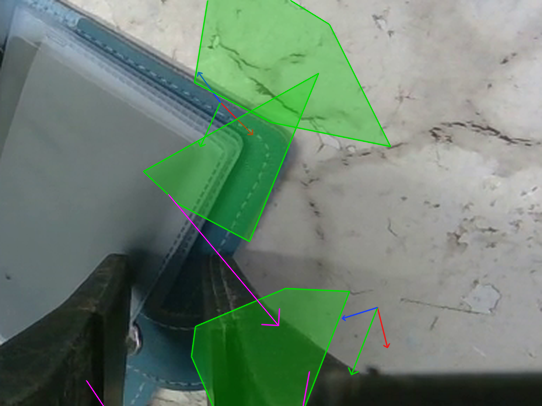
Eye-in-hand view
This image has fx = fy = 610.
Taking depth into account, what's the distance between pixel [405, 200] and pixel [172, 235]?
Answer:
Going straight from pixel [405, 200] to pixel [172, 235] covers 5 centimetres.
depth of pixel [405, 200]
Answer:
The camera sees pixel [405, 200] at a depth of 14 centimetres.
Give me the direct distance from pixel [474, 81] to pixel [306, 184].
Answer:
Measured in 3D, the distance from pixel [474, 81] to pixel [306, 184] is 4 centimetres.
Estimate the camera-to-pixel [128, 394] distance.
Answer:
The depth of pixel [128, 394] is 18 centimetres.
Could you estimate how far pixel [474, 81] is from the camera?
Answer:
Pixel [474, 81] is at a depth of 12 centimetres.
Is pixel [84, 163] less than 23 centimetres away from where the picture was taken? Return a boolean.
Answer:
true
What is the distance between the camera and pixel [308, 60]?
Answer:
Pixel [308, 60] sits 13 centimetres from the camera.
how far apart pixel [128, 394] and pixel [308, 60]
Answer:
The actual distance between pixel [128, 394] and pixel [308, 60] is close to 11 centimetres.
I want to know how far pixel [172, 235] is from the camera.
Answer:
From where the picture was taken, pixel [172, 235] is about 14 centimetres away.
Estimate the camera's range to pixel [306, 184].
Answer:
The range from the camera to pixel [306, 184] is 14 centimetres.
